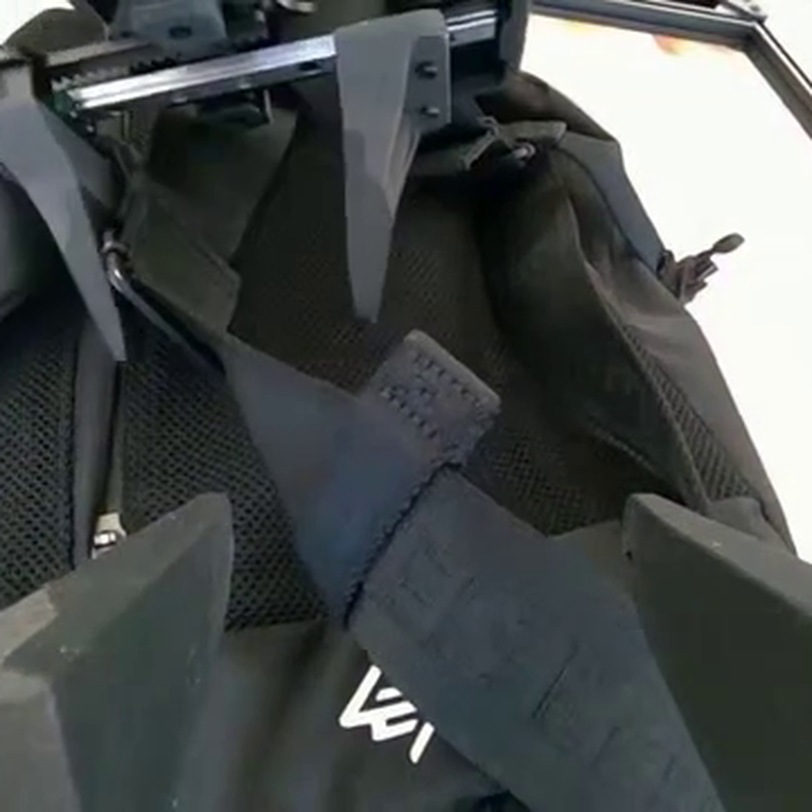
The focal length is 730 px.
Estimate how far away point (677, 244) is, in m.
0.463
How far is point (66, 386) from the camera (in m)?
0.222
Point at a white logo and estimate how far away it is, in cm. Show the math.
Position in the image: (391, 720)
Endpoints: (354, 693), (429, 739)
Span in pixels = sqrt((429 - 354)^2 + (739 - 693)^2) = 88 px
Real span: about 2.1 cm
Distance = focal length * real span / span in pixels = 730 * 2.1 / 88 = 17.4 cm
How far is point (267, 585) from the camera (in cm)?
19.6
